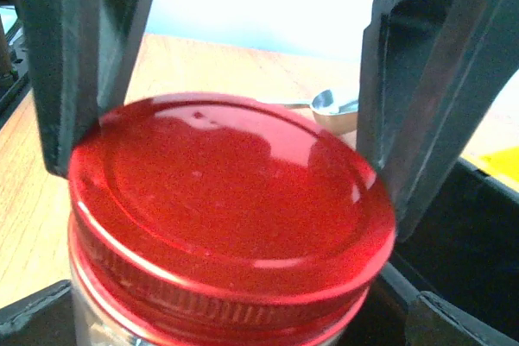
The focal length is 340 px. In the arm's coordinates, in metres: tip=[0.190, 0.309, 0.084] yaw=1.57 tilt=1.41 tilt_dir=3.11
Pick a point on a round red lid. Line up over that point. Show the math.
Round red lid: at (231, 230)
Spot straight below the gripper: (246, 306)
Offset right in the picture ≈ -0.010 m
Offset up in the picture ≈ -0.015 m, ignoring height (the point only appears above the landing spot because of the viewpoint)
Picture right, in the arm's axes = (cos(yaw), sin(yaw)) = (cos(1.57), sin(1.57)) = (0.001, 1.000)
Picture up, in the arm's axes = (-sin(yaw), cos(yaw)) = (-1.000, 0.001)
Move = offset right × picture right + offset up × picture up = -0.010 × (0.001, 1.000) + (-0.015) × (-1.000, 0.001) = (0.015, -0.010) m
Goal = tip + move = (0.190, 0.309) + (0.015, -0.010) = (0.205, 0.299) m
Distance to move = √(0.015² + (-0.010)²) = 0.018 m
Already lined up (within 0.02 m)? 0.018 < 0.02, so yes
